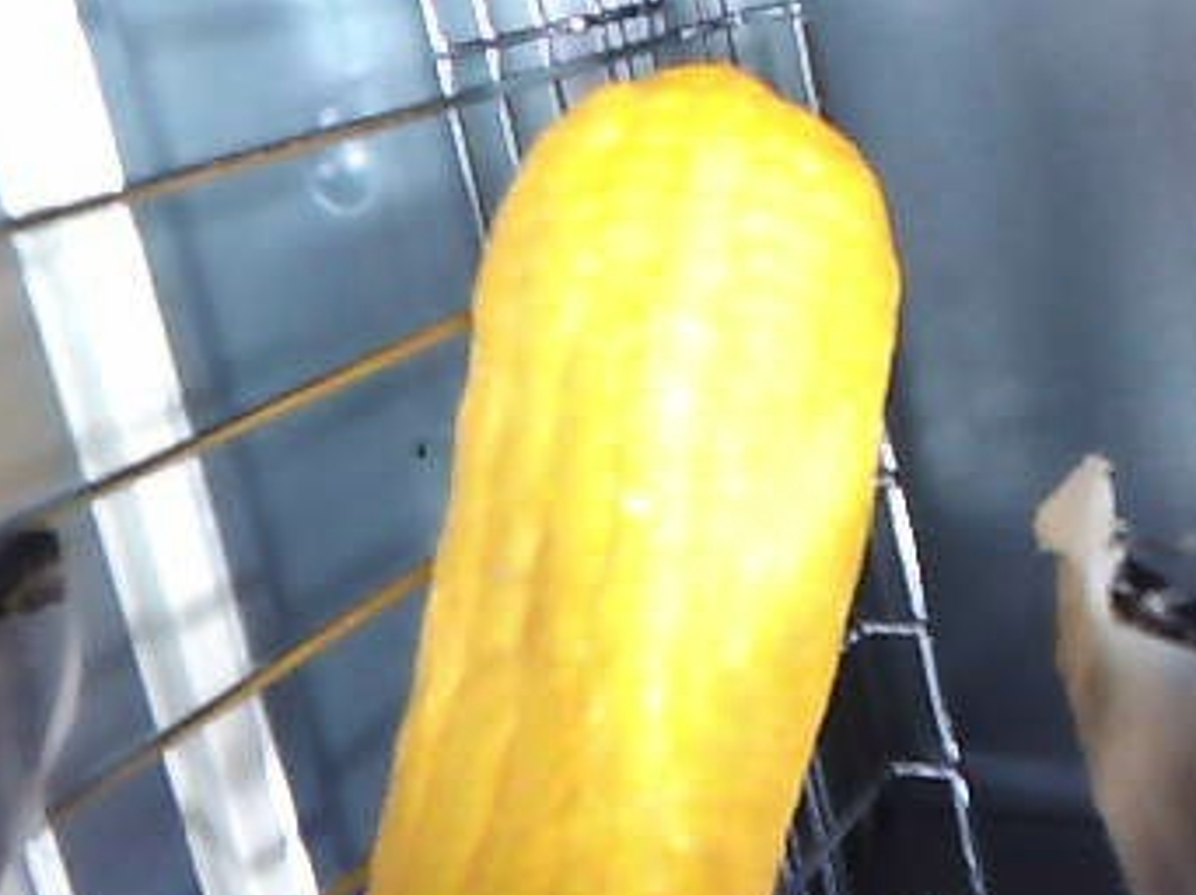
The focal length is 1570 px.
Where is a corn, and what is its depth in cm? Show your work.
Position in the image: (659, 561)
Edge pixels: (430, 570), (846, 648)
Apparent size = √((846 − 430)² + (648 − 570)²) = 423 px
Actual size ≈ 4.2 cm
Depth = focal length × actual size ÷ apparent size = 1570 × 4.2 ÷ 423 = 15.6 cm
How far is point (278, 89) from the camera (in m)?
0.24
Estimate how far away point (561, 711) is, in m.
0.14
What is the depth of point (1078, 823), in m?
0.33
